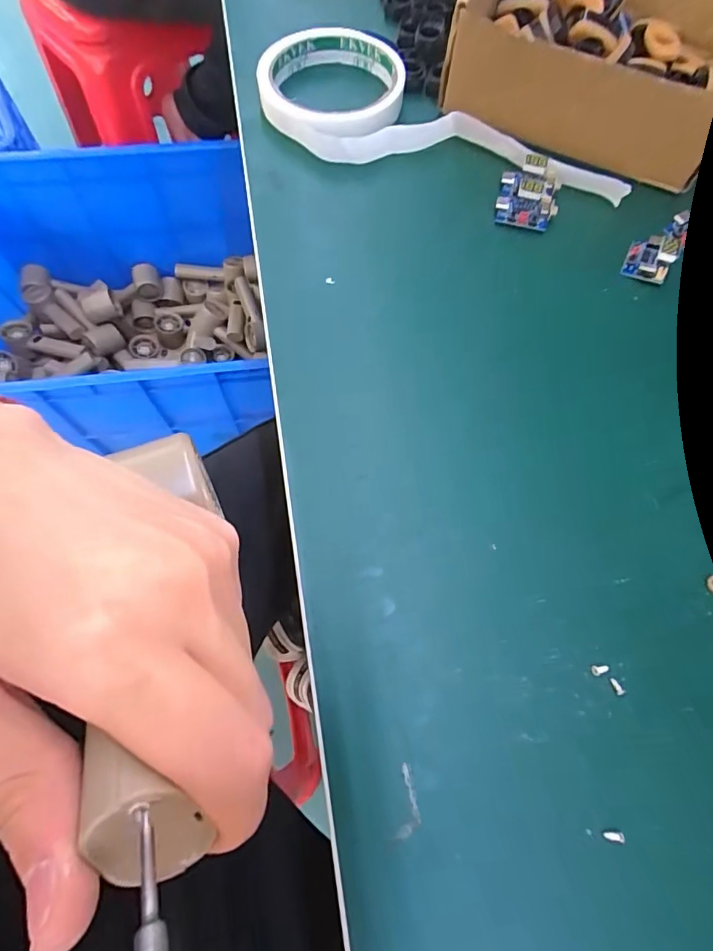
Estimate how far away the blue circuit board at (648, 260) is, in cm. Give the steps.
Endpoints: (652, 235), (653, 285)
Physical size ≈ 2.7 cm
Size in the image = sqrt((653 - 652)^2 + (285 - 235)^2) = 50 px
Focal length ≈ 480 px
Depth = focal length * physical size / size in the image = 480 * 2.7 / 50 = 25.9 cm
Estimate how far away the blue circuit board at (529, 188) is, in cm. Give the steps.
Endpoints: (530, 153), (530, 231)
Physical size ≈ 4.5 cm
Size in the image = 231 - 153 = 78 px
Depth = focal length * physical size / size in the image = 480 * 4.5 / 78 = 27.7 cm
